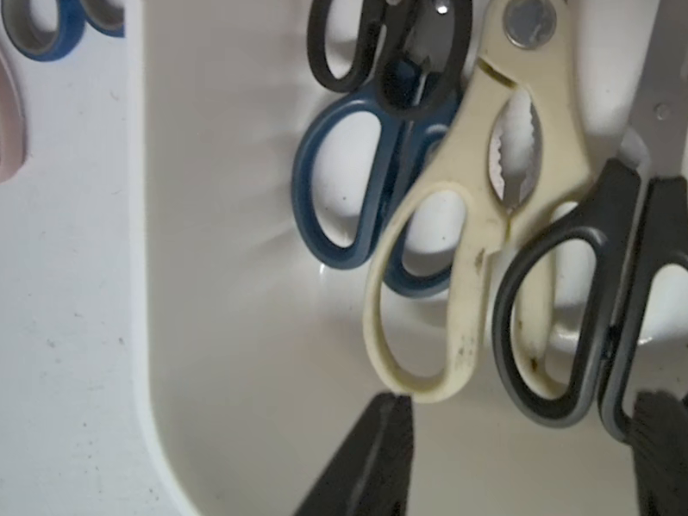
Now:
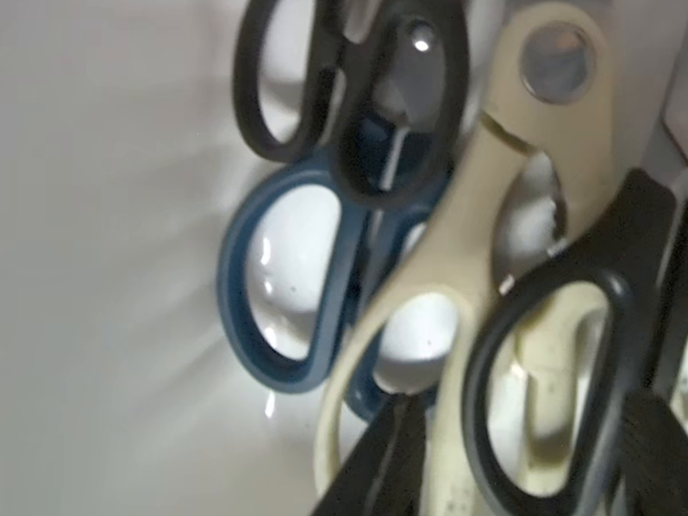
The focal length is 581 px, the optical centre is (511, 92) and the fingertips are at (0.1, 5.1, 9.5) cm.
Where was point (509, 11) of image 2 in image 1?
out of view
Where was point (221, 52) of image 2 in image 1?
[300, 16]
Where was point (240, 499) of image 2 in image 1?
[301, 353]
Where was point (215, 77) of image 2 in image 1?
[295, 33]
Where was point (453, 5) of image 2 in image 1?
out of view
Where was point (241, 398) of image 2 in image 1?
[305, 277]
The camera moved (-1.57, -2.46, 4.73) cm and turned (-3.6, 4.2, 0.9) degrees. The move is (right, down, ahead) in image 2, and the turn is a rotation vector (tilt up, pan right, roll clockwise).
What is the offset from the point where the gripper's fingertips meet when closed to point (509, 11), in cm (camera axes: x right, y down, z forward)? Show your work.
Match in image 1: out of view, so can't triangulate
Estimated depth ≈ 12.0 cm
Right of the camera = (x − centre x) × depth / focal length = (509 − 511) × 12.0 / 581 = 0.0 cm
Down from the camera = (y − centre y) × depth / focal length = (11 − 92) × 12.0 / 581 = -1.7 cm
Offset = (right, down, depth) − fingertips = (0.0, -1.7, 12.0) − (0.1, 5.1, 9.5) = (-0.1, -6.8, 2.5) cm
Would closing now pinch that exact spot? no
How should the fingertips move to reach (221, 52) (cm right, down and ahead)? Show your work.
Match in image 1: (300, 16)
Lens distortion: small
Corrected for the turn = (300, 16) rotated by (3.6, -4.2, -0.9) degrees = (246, -21)
Shift in y = -21 − 52 = -73 px
Pixels from centre = -21 − 92 = -113 px
Depth = (focal length × move down − pixels from centre × move ahead) / shift = (581 × (-2.46) − (-113) × 4.73) / (-73) = (-1429.26 − (-534.49)) / (-73) = -894.77 / (-73) = 12.3 cm
Right of the camera = (x − centre x) × depth / focal length = (221 − 511) × 12.3 / 581 = -6.1 cm
Down from the camera = (y − centre y) × depth / focal length = (52 − 92) × 12.3 / 581 = -0.8 cm
Offset = (right, down, depth) − fingertips = (-6.1, -0.8, 12.3) − (0.1, 5.1, 9.5) = (-6.2, -5.9, 2.8) cm
Would closing now pinch that exact spot? no
